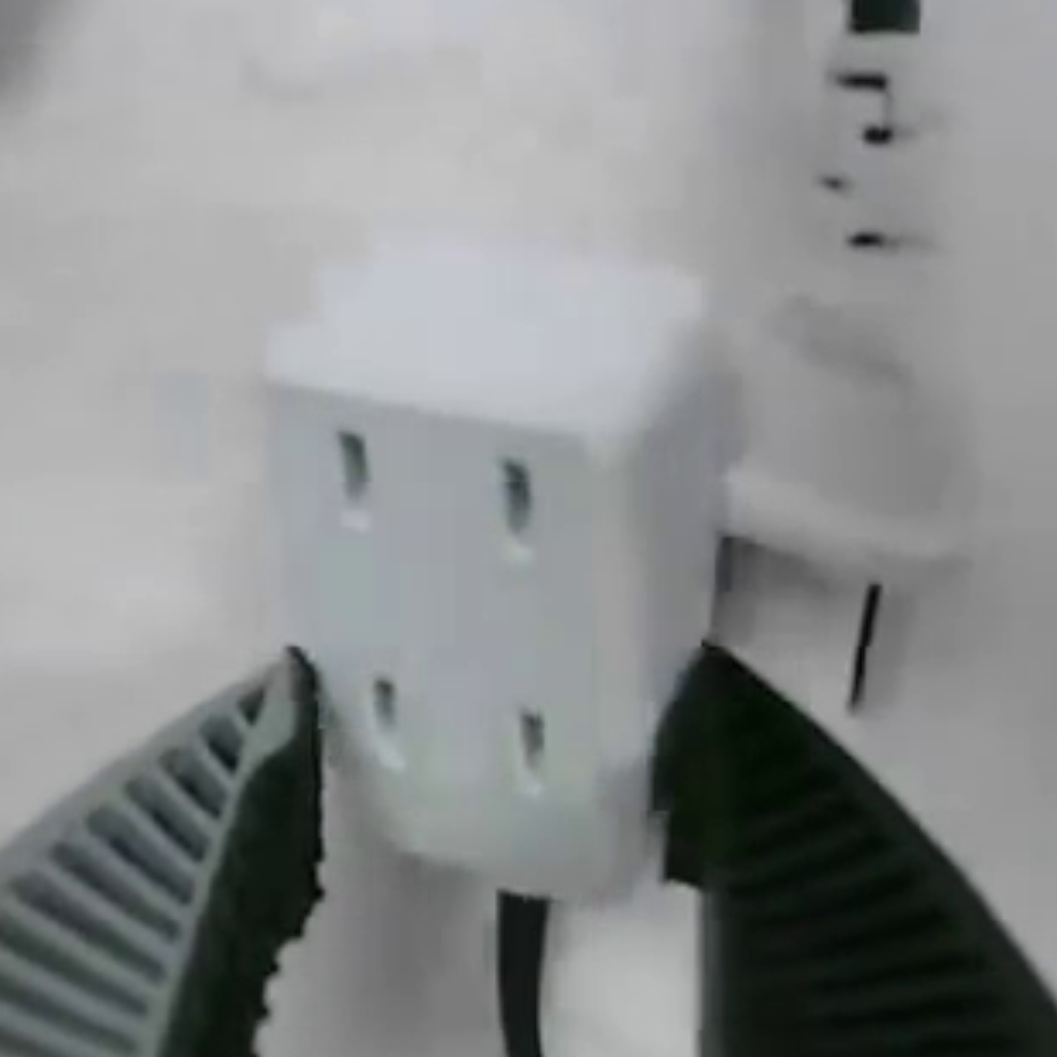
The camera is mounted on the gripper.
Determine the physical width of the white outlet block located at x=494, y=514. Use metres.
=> ~0.034 m.
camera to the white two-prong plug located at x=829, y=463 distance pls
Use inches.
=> ~4.7 in.
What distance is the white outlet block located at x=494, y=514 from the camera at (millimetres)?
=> ~111 mm.
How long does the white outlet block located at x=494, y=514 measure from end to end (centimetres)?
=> ~5.0 cm.
